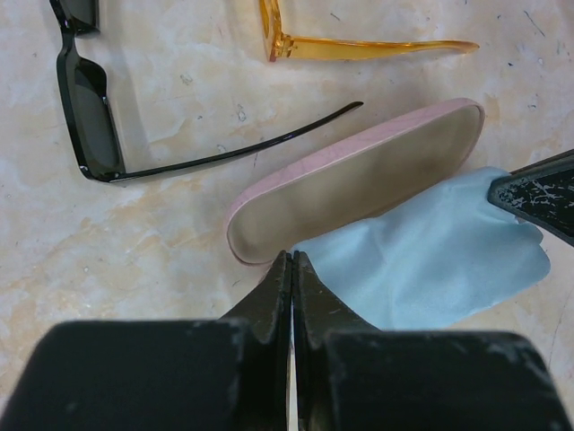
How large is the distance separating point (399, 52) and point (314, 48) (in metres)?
0.052

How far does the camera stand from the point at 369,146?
17.6cm

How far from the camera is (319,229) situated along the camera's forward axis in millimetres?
217

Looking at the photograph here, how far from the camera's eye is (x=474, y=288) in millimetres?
168

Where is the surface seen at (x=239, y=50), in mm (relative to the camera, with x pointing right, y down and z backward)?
(-32, -102, -216)

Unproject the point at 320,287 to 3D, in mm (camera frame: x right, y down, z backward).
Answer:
(9, 21, -103)

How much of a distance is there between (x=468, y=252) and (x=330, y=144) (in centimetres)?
10.3

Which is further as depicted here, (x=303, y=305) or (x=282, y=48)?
(x=282, y=48)

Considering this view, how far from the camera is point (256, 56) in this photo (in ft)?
0.713

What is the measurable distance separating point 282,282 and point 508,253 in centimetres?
12.4

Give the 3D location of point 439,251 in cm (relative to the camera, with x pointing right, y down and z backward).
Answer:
(7.1, 1.7, -16.7)

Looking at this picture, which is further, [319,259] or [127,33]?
[127,33]

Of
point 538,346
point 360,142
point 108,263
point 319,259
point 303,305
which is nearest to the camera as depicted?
point 303,305

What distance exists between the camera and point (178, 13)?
0.210 meters

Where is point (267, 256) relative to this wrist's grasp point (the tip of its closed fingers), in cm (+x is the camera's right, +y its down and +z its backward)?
(-1.5, 0.4, -5.5)

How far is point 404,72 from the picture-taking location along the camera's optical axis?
234 mm

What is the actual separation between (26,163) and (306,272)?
176mm

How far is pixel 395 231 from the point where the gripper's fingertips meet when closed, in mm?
49

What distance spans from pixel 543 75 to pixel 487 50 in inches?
1.88

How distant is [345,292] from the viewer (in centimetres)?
15.4

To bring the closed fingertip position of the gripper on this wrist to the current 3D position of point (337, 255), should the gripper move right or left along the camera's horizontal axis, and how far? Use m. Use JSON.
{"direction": "right", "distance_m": 0.019}

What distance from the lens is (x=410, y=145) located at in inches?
8.18

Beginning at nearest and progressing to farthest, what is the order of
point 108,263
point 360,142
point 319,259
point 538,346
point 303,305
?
point 303,305
point 319,259
point 360,142
point 108,263
point 538,346

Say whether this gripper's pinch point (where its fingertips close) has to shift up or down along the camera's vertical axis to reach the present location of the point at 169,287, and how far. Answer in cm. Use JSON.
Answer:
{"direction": "down", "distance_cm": 2.2}

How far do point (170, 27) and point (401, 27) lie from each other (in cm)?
15.0

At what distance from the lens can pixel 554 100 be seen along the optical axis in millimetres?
255

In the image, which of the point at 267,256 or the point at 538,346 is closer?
the point at 267,256
